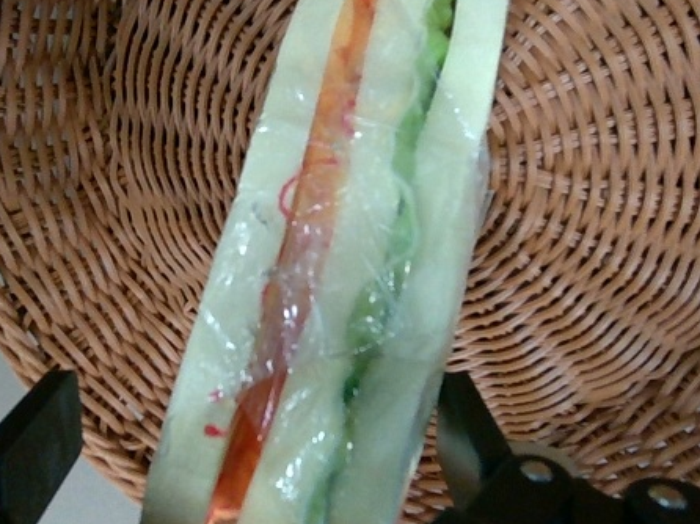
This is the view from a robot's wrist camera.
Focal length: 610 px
* **the sandwich @ (346, 272) horizontal side vs hand:** right
* **sideways and up-down gripper shift to the basket @ (619, 113):** right 10.1 cm / up 7.0 cm
* **the basket @ (619, 113) offset from fingertips along pointing direction:** 2.1 cm
* **the sandwich @ (346, 272) height off gripper centerline, wrist view:** up 3.9 cm
